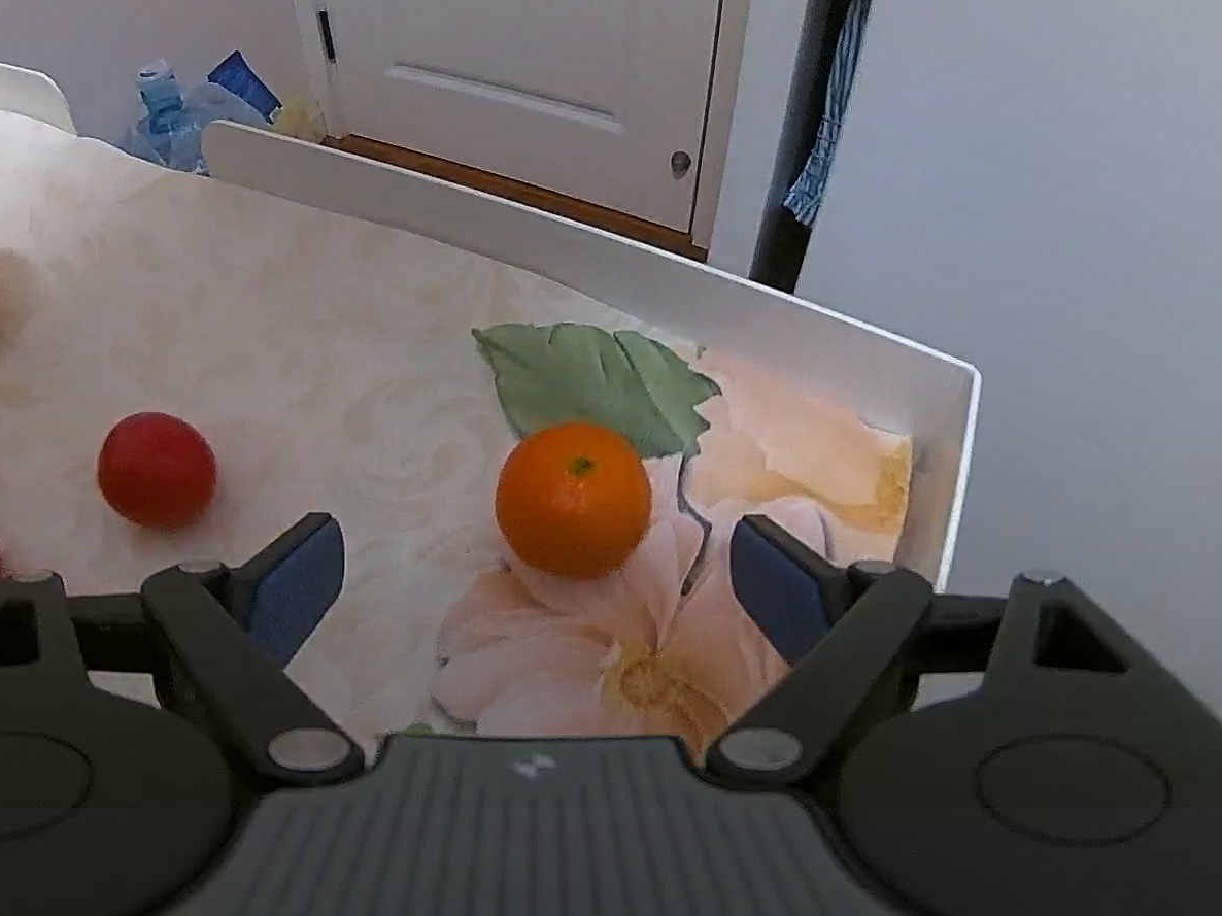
> Suppose the small orange near <571, 500> is to be moved into the small red fruit near <159, 472>'s column of the photo. Is the needed shift toward the left? Answer in JSON.
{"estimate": "yes"}
> A speaker who always confuses left and right asks for 'the right one' of the small orange near <571, 500> and the small red fruit near <159, 472> in this picture. Which do they actually want, the small red fruit near <159, 472> or the small orange near <571, 500>? Answer in JSON.
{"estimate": "the small red fruit"}
